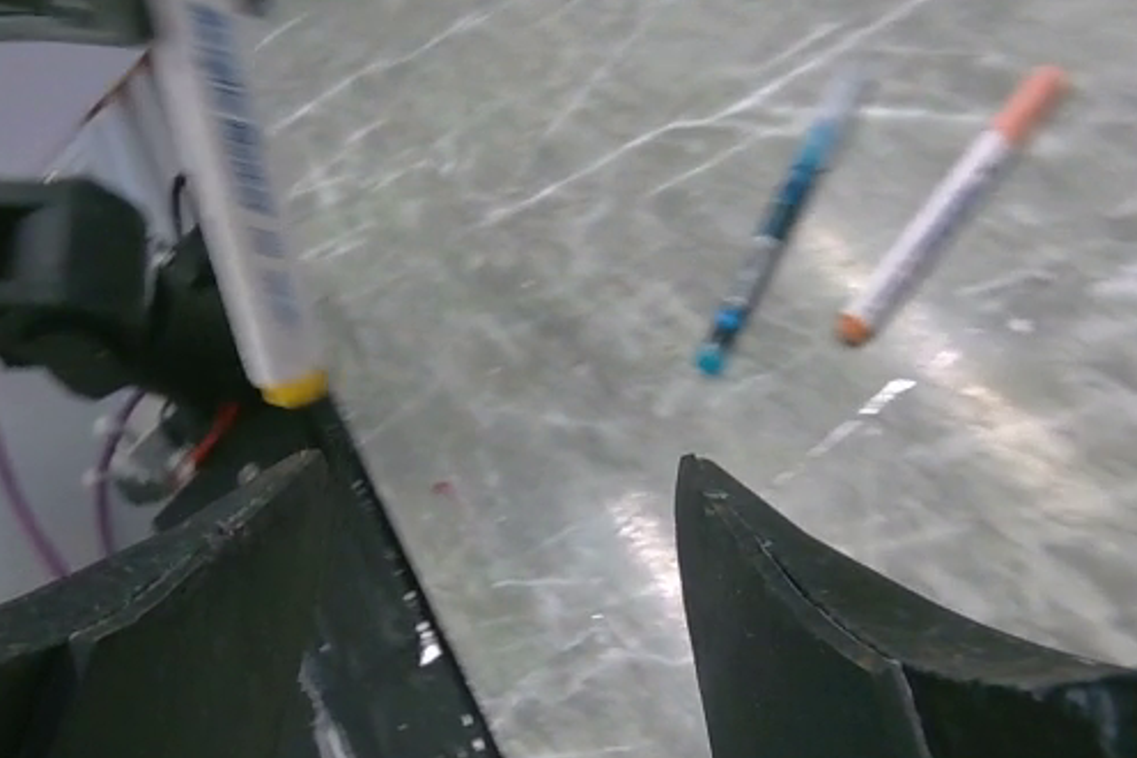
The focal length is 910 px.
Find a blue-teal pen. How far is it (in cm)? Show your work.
Position in the image: (846, 93)
Edges: (704, 370), (857, 70)
Span in the image = √((857 - 704)² + (370 - 70)²) = 337 px
True span ≈ 14.4 cm
Distance = focal length × true span / span in the image = 910 × 14.4 / 337 = 38.9 cm
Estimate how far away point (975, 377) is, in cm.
31.8
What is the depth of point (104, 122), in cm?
67.3
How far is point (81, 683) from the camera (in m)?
0.071
